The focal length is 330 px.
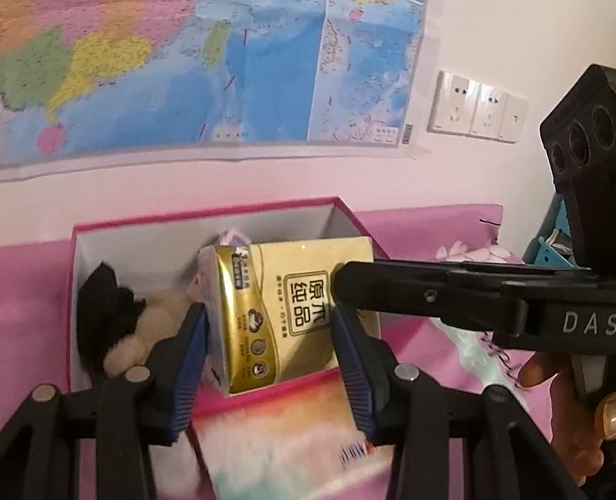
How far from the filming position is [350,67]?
1.008ft

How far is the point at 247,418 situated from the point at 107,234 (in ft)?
0.658

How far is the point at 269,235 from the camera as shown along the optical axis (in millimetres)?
352

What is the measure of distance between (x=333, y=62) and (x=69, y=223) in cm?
33.6

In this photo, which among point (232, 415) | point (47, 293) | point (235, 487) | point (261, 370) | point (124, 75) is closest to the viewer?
point (261, 370)

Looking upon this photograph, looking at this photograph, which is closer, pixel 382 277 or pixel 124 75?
pixel 382 277

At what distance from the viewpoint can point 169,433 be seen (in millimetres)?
64

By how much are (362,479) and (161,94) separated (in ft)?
1.163

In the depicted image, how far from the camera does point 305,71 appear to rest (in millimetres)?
293

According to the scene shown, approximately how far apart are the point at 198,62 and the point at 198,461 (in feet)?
1.070

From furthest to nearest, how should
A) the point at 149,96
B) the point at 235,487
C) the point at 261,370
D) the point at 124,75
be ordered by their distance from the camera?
the point at 149,96, the point at 124,75, the point at 235,487, the point at 261,370

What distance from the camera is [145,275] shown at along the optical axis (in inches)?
12.07

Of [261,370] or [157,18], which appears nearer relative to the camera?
[261,370]

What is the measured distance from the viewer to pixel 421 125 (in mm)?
392

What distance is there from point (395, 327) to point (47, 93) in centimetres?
36.5

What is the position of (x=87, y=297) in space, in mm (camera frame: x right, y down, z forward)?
(-172, 41, 212)

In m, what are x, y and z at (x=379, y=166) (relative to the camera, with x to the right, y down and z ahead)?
(0.094, -0.107, 0.408)

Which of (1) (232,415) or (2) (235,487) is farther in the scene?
(1) (232,415)

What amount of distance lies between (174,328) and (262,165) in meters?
0.198

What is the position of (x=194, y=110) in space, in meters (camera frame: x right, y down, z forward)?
(-0.106, -0.133, 0.276)

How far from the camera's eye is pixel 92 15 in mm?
176

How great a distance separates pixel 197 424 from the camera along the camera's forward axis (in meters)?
0.189

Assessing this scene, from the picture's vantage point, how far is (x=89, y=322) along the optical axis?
20.0cm
